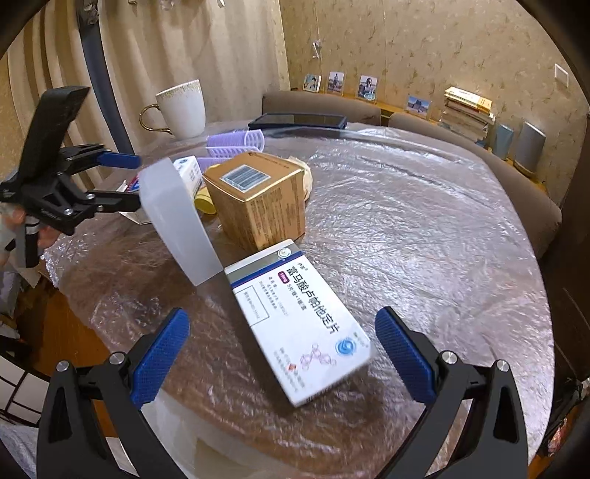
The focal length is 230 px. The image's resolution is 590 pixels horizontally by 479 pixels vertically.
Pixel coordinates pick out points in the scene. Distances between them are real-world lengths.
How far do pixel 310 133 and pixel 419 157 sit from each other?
16.1 cm

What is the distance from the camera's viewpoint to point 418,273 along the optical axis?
137mm

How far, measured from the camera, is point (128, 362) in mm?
60

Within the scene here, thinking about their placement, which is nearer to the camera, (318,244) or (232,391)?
(232,391)

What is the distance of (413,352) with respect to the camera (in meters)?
0.069

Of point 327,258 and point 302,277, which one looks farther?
point 327,258

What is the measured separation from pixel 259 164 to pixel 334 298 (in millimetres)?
96

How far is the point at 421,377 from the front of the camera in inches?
2.37

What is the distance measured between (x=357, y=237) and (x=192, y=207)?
0.386 ft

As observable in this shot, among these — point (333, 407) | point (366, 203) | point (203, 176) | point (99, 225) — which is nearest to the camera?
point (333, 407)

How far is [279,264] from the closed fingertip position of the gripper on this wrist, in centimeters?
2.7

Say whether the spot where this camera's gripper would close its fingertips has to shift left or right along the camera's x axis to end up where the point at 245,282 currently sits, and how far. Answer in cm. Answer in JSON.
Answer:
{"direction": "left", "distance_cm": 2.4}

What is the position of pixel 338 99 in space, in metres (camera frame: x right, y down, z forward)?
(0.285, -0.801, 1.019)

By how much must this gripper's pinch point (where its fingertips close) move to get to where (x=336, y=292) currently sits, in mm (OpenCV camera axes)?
(31, -8, 8)

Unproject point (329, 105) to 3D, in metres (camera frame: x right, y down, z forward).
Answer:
(0.241, -0.774, 1.049)

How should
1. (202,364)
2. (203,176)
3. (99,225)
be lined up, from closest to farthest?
1. (202,364)
2. (203,176)
3. (99,225)

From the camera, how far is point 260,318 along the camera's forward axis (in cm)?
11.1

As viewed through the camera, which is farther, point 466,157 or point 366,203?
point 466,157

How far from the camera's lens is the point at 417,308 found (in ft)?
0.397

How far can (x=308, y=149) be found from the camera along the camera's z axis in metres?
0.272

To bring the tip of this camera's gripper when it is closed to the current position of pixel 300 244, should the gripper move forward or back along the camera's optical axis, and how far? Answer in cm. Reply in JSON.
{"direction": "forward", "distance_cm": 3.7}

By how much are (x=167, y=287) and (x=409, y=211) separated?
0.692 ft

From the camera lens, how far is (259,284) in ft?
0.410

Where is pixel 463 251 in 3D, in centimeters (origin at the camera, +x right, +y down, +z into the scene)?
(14.5, 0.4, 14.3)

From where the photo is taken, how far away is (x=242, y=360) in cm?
11.3

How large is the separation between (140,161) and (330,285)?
0.265m

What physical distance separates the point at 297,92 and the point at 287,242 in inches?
57.22
